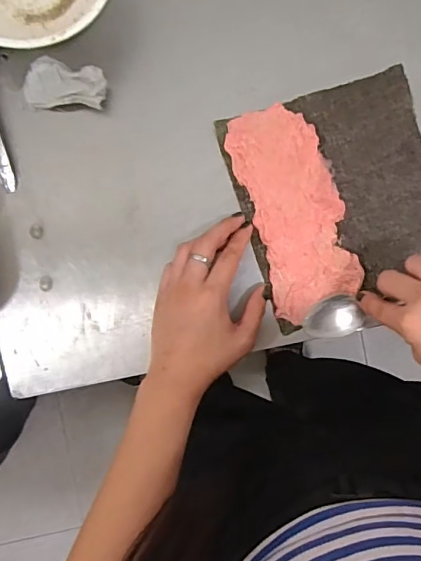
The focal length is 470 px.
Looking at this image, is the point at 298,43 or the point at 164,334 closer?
the point at 164,334

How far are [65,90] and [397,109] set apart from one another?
0.952 feet

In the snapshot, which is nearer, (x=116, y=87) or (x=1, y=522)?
(x=116, y=87)

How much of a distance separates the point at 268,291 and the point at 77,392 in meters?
0.972

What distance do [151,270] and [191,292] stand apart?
0.210ft

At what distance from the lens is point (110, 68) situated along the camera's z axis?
0.434 m

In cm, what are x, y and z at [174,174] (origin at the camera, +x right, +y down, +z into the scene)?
(-3.0, -9.5, 43.8)

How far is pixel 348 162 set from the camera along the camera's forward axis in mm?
422

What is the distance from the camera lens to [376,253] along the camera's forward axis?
0.416 meters

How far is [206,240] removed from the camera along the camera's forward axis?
399 mm

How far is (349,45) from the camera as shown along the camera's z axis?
0.432 m

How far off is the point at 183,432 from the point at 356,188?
26.1 cm

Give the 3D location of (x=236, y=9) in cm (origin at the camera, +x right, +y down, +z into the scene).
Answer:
(2.7, -24.8, 44.6)

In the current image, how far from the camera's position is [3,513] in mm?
1366

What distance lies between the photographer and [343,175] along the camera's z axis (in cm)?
42.3

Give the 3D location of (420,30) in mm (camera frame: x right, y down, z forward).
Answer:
(194, -230, 422)

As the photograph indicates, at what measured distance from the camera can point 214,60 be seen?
0.442 meters

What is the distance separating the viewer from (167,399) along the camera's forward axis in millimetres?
368

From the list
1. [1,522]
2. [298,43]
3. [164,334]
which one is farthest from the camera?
[1,522]

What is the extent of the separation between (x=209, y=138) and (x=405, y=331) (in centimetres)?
24.5

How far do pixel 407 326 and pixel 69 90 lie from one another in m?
0.336

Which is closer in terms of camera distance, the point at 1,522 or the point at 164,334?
the point at 164,334

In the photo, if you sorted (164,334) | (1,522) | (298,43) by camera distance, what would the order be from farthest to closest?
(1,522)
(298,43)
(164,334)
